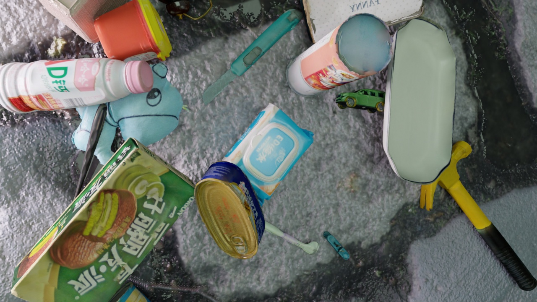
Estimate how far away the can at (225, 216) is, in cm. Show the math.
Edge pixels: (209, 167), (253, 255)
Physical size ≈ 14.3 cm
Apparent size = √((253 - 209)² + (255 - 167)²) = 98 px
Focal length ≈ 380 px
Depth = focal length × physical size / apparent size = 380 × 14.3 / 98 = 55.4 cm
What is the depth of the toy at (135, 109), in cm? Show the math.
Edge pixels: (76, 147), (177, 89)
Physical size ≈ 16.7 cm
Apparent size = √((177 - 76)² + (147 - 89)²) = 116 px
Depth = focal length × physical size / apparent size = 380 × 16.7 / 116 = 54.7 cm
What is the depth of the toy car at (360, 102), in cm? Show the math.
Edge pixels: (336, 96), (384, 103)
Physical size ≈ 7.8 cm
Apparent size = √((384 - 336)² + (103 - 96)²) = 49 px
Depth = focal length × physical size / apparent size = 380 × 7.8 / 49 = 60.5 cm
